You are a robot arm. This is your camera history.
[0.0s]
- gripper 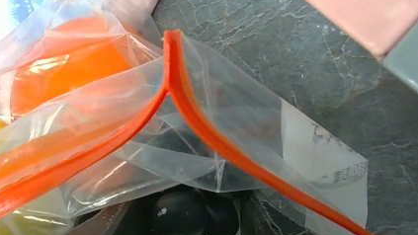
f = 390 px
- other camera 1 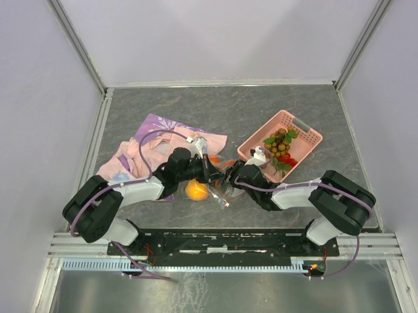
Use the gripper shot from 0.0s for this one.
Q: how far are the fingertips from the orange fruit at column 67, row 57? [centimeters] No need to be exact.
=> 8
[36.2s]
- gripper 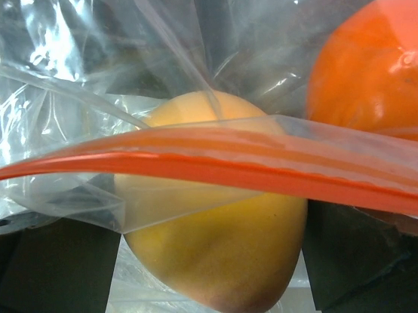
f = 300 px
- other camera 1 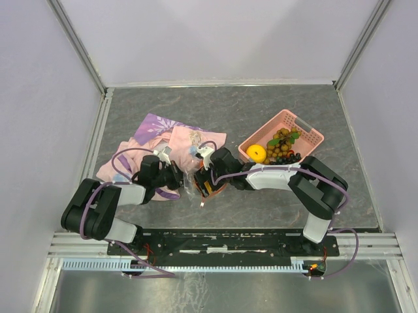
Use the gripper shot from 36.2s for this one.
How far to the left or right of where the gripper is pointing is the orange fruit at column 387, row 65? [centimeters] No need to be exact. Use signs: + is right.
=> +8
